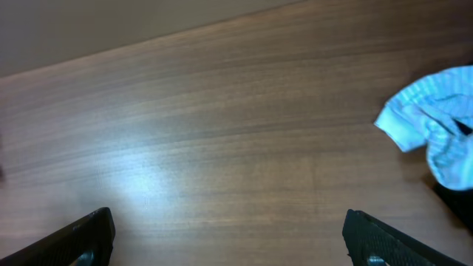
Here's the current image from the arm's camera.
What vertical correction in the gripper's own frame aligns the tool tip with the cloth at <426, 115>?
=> down by 1.7 inches
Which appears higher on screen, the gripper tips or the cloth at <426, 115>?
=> the cloth at <426, 115>
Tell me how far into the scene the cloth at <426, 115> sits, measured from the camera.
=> 12.8 inches
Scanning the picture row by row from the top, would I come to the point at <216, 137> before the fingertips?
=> yes
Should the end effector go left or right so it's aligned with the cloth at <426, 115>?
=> right
